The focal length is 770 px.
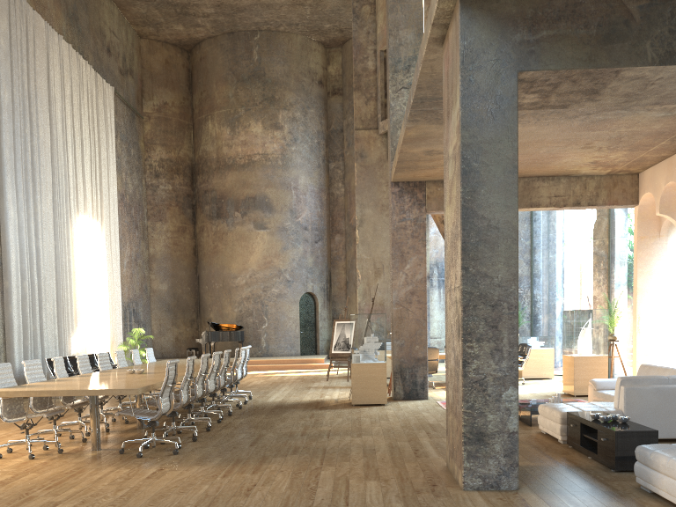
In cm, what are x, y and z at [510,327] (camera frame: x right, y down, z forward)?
(136, 59, 614)

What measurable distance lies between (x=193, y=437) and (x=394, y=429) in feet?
8.49

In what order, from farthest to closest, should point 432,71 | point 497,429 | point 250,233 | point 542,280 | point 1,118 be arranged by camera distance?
point 542,280 → point 250,233 → point 1,118 → point 432,71 → point 497,429

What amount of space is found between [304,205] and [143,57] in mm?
7607

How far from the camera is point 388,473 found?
6778 millimetres

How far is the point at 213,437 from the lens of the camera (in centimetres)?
938

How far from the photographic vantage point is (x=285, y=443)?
8758 millimetres

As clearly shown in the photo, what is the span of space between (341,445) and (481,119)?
398 cm

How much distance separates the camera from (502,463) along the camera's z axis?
6.04 meters

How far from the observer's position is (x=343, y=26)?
28211mm

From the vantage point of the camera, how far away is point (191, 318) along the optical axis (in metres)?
28.7

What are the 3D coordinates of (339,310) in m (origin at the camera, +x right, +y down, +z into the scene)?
(0.05, 2.13, 29.20)

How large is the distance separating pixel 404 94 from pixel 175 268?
1616 cm

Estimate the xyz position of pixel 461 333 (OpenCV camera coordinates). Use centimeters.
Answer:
(98, 63, 615)

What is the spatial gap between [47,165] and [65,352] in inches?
175

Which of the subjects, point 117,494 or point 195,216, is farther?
point 195,216

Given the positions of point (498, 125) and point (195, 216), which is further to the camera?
point (195, 216)

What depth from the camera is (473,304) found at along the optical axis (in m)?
6.17

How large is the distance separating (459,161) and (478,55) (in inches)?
31.2

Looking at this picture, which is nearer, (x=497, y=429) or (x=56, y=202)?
(x=497, y=429)

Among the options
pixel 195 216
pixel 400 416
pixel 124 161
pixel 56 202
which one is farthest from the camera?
pixel 195 216

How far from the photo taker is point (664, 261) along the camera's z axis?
45.5 feet

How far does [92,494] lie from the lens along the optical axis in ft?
20.0
